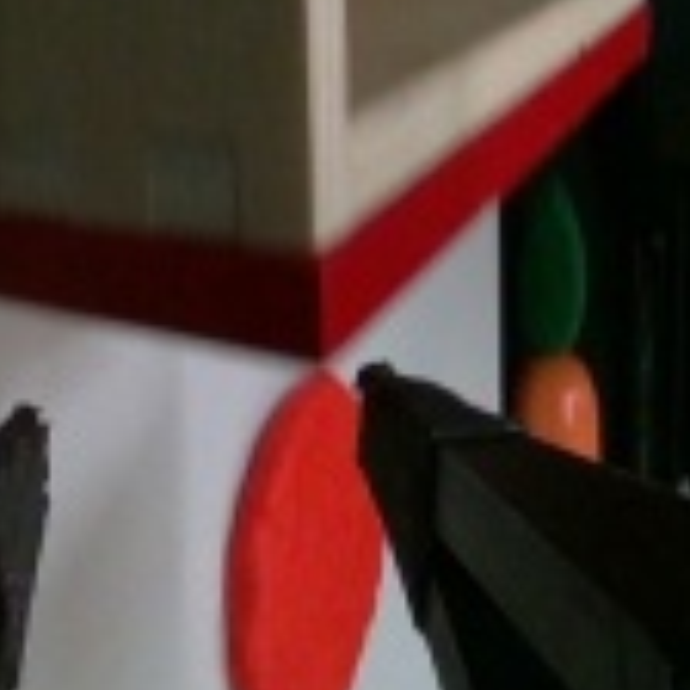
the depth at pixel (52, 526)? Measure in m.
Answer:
Around 0.150m
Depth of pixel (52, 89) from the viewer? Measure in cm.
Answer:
Around 7.6cm
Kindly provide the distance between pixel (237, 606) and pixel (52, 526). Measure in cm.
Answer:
Around 5.2cm
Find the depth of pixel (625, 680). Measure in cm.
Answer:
Around 8.4cm
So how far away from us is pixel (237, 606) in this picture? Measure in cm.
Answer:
Around 19.2cm
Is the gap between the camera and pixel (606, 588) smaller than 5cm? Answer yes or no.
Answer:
No
